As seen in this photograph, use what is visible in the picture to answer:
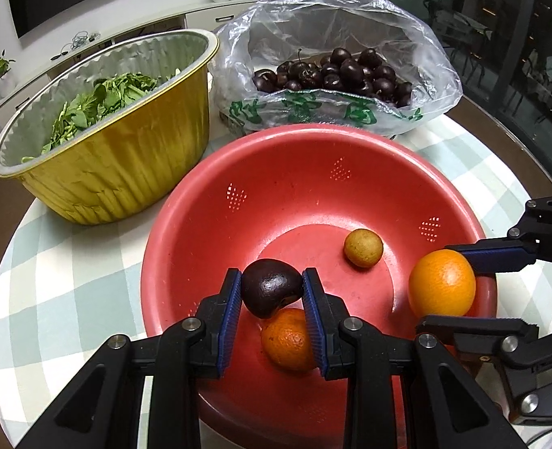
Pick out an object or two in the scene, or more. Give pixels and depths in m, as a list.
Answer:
- red colander bowl [206,212]: 0.145 m
- dark cherry [272,292]: 0.109 m
- round yellow-brown fruit [363,248]: 0.154 m

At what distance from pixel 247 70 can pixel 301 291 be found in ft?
0.576

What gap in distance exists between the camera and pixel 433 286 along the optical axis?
98 mm

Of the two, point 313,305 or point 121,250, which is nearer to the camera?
point 313,305

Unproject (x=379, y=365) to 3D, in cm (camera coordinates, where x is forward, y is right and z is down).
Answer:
(6.0, 3.0, 4.1)

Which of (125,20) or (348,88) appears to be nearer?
(348,88)

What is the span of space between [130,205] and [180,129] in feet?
0.241

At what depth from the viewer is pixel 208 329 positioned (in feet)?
0.260

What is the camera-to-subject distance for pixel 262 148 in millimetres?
159

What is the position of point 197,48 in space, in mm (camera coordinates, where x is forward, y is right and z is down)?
(200, -80, -177)

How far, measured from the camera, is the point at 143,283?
104 millimetres

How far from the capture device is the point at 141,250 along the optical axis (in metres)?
0.175

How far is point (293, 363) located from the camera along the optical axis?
4.28 inches

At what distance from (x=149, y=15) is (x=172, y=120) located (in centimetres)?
192.0

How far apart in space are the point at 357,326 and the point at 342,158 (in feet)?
0.414

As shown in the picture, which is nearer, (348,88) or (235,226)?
(235,226)

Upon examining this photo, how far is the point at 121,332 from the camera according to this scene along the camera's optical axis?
0.456ft

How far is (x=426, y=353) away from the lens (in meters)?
0.061
